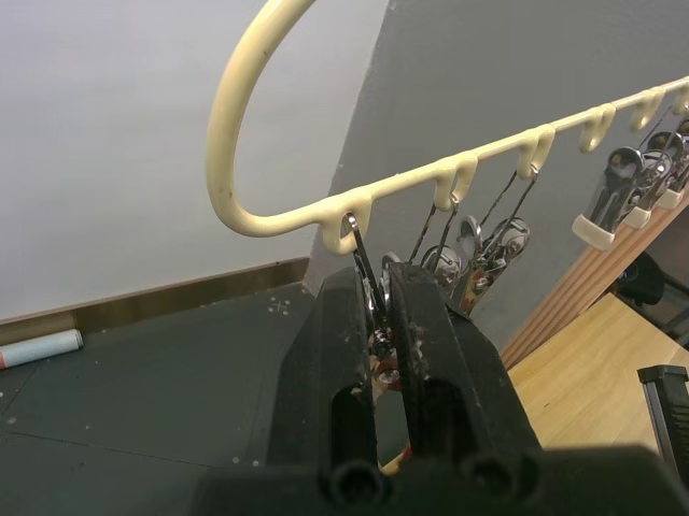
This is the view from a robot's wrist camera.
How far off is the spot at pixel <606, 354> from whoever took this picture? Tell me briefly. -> Relative to the camera, the spot at pixel <606, 354> sits at a depth of 0.463 m.
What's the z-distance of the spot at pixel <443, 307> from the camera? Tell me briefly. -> Along the camera's viewing axis, the spot at pixel <443, 307> is 0.079 m out.
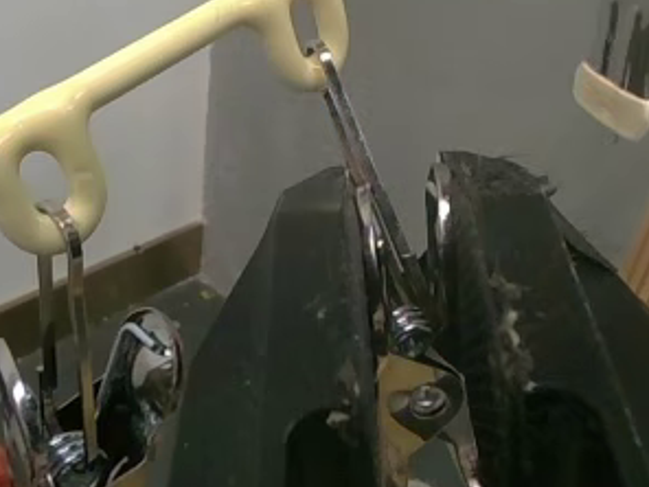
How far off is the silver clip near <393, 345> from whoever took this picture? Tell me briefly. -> Relative to the camera, the silver clip near <393, 345> sits at a depth of 0.097 m.
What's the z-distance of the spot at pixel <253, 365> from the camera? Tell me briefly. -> Along the camera's viewing axis, the spot at pixel <253, 365> is 0.072 m out.
